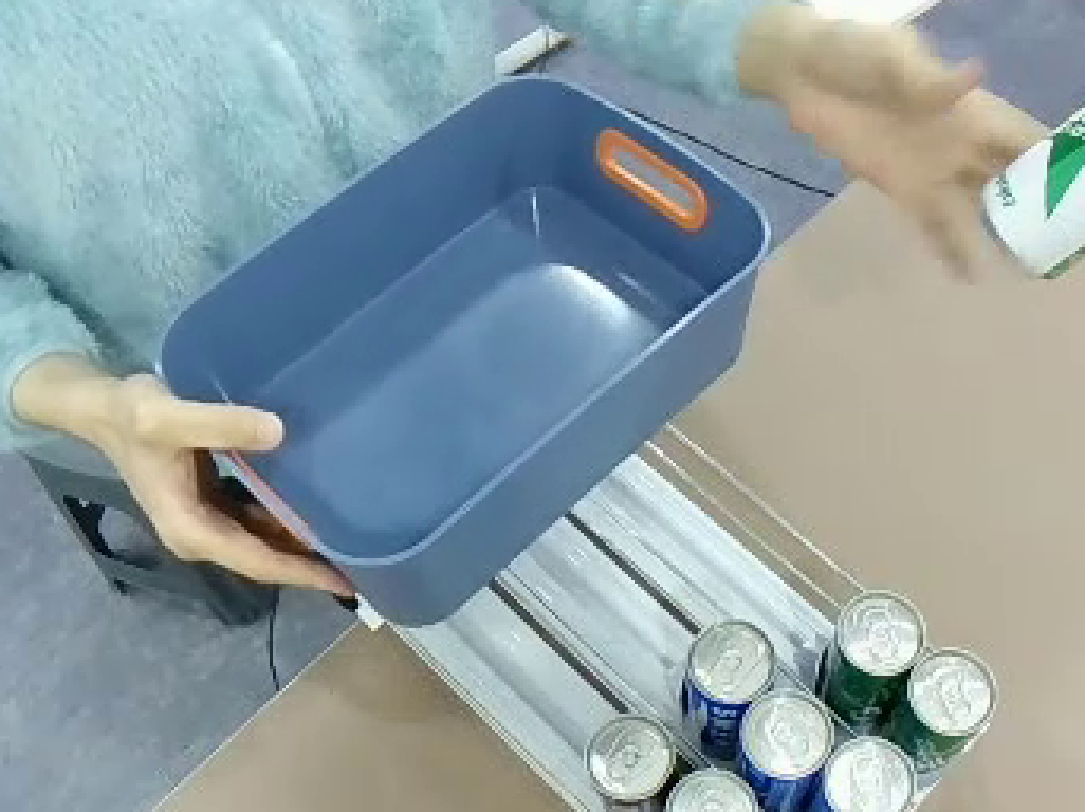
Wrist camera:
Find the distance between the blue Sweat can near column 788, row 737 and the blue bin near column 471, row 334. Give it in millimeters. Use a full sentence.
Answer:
In the real scene, the blue Sweat can near column 788, row 737 and the blue bin near column 471, row 334 are separated by 292 mm, point to point.
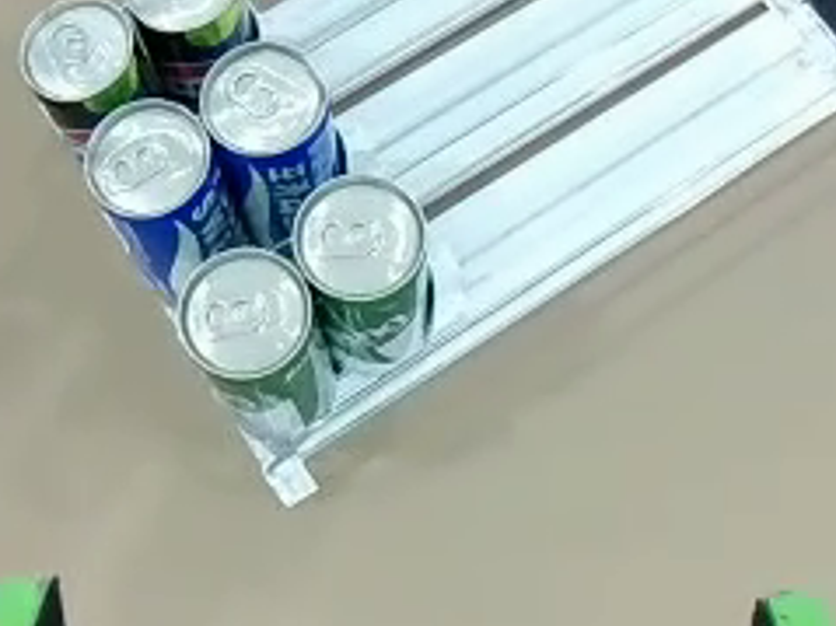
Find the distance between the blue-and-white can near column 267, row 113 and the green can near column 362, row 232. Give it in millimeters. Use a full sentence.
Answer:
In the real scene, the blue-and-white can near column 267, row 113 and the green can near column 362, row 232 are separated by 63 mm, point to point.
